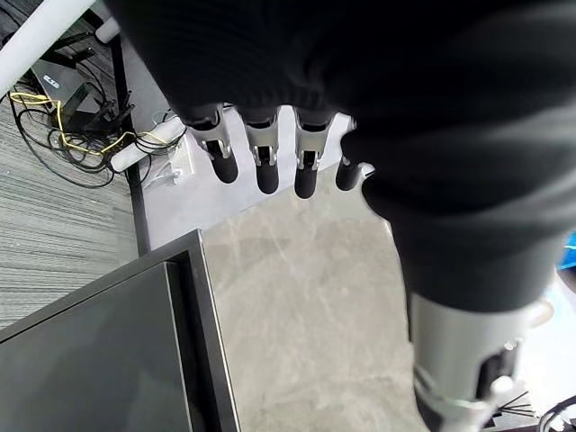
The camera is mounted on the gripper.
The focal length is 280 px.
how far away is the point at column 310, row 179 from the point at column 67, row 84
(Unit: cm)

~98.1 centimetres

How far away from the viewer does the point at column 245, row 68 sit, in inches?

~2.7 inches

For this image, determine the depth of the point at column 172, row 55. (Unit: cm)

~6.5 centimetres

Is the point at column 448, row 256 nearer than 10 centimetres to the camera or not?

yes

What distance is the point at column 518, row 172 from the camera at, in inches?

~2.0 inches

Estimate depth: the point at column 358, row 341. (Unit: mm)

~211 millimetres

